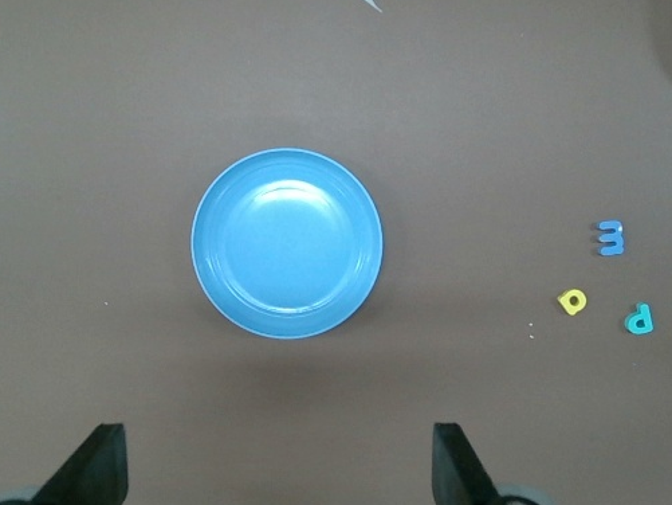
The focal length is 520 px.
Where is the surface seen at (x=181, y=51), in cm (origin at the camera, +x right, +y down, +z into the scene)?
(-16.2, -21.1, 53.2)

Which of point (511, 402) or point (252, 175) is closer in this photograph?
point (252, 175)

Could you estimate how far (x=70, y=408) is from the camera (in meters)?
0.57

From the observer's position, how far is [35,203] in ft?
1.79

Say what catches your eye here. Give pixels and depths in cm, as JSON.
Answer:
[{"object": "blue plate", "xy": [287, 245], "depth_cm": 55.2}]

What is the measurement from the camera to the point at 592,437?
0.59 meters

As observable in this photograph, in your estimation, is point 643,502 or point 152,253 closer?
point 152,253

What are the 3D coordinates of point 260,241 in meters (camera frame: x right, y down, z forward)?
(-0.080, -0.012, 0.550)

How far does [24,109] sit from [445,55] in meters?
0.45

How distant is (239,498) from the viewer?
1.935 feet

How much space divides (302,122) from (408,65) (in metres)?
0.12

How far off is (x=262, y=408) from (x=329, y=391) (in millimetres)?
77

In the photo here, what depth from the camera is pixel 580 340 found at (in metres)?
0.58

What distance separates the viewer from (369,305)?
1.865 ft

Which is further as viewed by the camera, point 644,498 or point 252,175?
point 644,498

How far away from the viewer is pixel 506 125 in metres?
0.55

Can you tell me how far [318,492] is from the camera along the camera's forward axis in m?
0.59

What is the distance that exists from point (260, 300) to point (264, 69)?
0.24 meters
